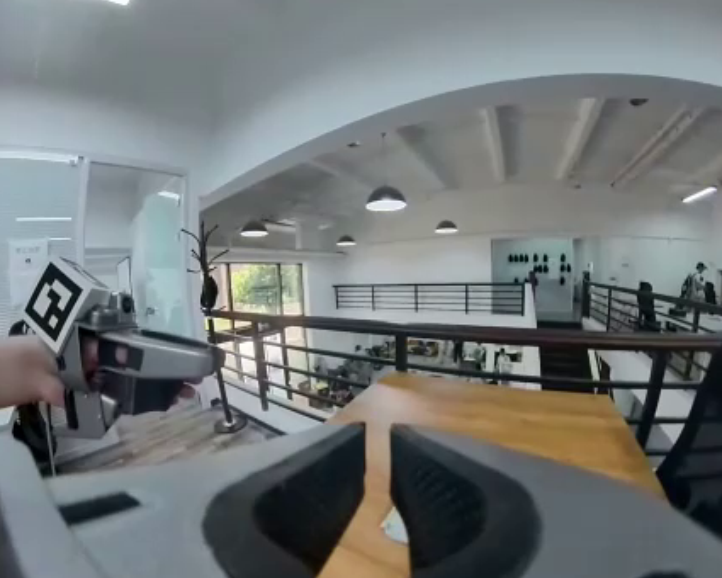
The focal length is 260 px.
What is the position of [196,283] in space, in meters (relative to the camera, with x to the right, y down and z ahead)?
(-1.531, -0.063, 2.178)

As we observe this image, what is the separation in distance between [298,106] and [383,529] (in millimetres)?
2160

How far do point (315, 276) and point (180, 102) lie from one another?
565.5 cm

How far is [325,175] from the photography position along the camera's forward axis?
4.82 meters

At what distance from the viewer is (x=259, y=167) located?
5.904 feet

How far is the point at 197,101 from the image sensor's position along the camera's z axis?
2.06m

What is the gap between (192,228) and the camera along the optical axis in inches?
85.74

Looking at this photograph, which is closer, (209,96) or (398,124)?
(398,124)

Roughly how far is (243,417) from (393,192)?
2.85 metres

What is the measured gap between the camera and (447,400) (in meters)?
0.89

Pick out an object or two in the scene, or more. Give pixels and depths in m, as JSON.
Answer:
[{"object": "table", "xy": [527, 420], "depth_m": 0.685}, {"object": "wet wipes pack", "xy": [391, 526], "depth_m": 0.391}]

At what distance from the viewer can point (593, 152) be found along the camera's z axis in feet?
10.46

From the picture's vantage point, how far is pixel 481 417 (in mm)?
751

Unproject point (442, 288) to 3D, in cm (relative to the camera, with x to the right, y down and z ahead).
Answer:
(208.3, -3.0, 633.7)

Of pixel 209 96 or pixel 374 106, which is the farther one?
pixel 209 96

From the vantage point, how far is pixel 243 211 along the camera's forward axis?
4.92m

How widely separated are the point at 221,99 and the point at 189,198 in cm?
111.1

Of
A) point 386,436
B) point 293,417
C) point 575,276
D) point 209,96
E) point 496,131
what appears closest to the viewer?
point 386,436
